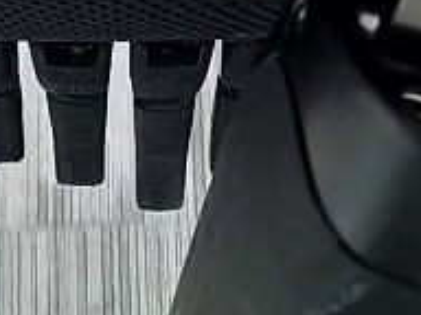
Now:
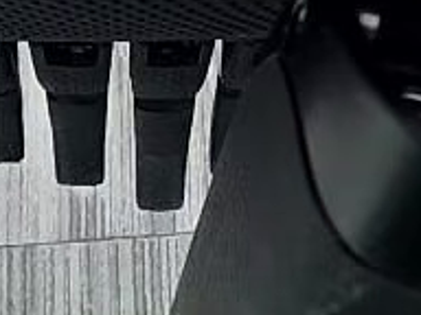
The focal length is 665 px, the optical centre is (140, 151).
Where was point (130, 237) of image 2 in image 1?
[98, 224]
